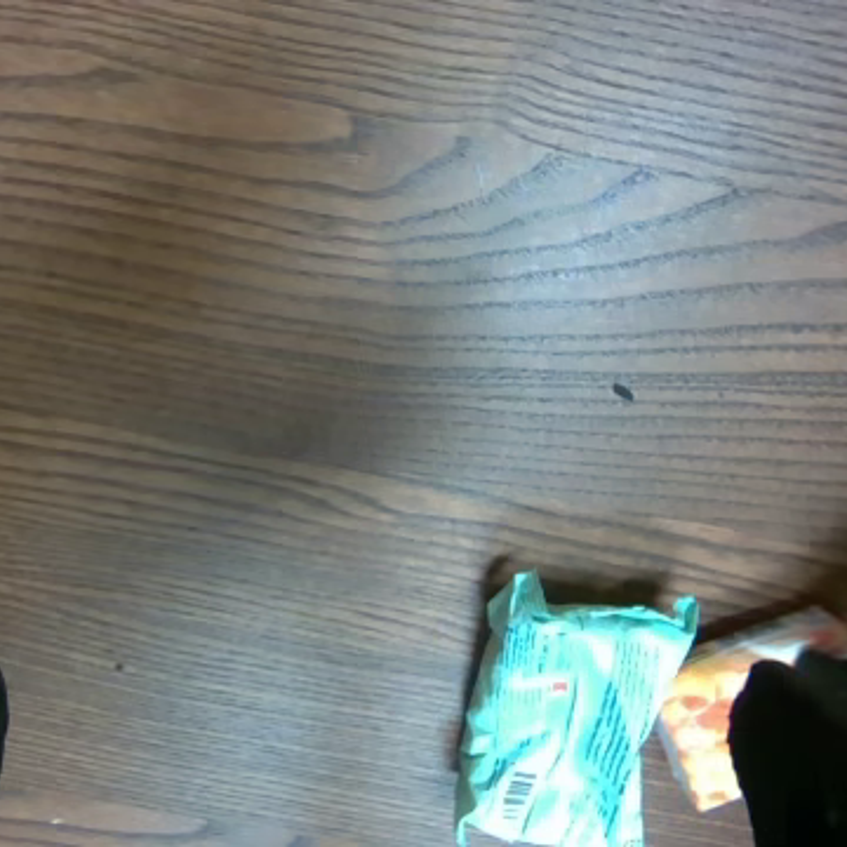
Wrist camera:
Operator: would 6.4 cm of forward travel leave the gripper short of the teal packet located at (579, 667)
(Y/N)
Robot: Y
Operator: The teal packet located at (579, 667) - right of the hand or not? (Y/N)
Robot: Y
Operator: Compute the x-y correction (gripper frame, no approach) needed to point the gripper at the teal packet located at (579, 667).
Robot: right: 7.8 cm / down: 12.3 cm
